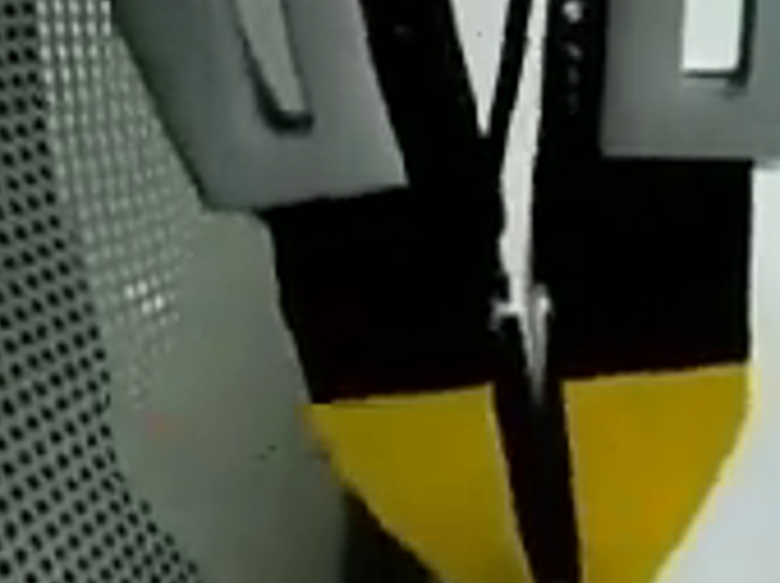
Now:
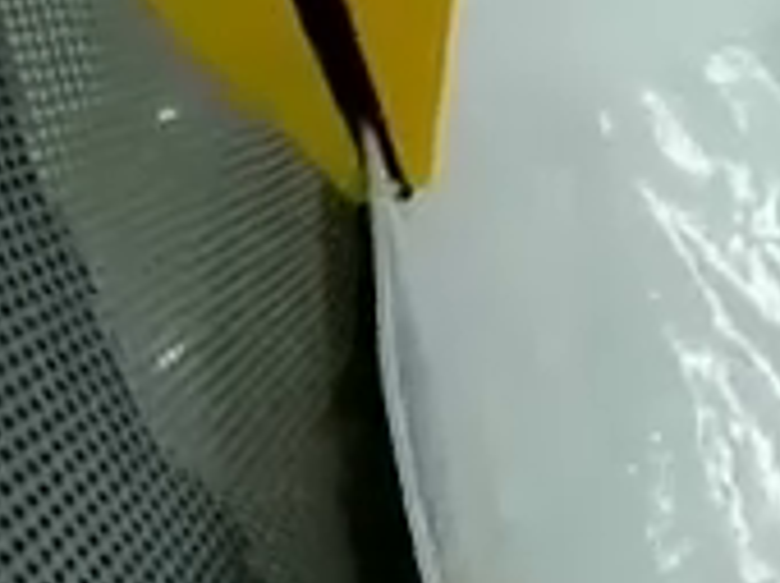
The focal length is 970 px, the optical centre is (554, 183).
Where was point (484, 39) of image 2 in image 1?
hidden
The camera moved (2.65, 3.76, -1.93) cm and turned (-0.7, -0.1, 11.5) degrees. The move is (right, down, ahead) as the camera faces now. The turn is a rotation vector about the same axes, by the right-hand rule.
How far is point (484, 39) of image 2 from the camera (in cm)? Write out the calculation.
Same point in image 1: hidden, so can't triangulate
Estimated depth ≈ 28.8 cm
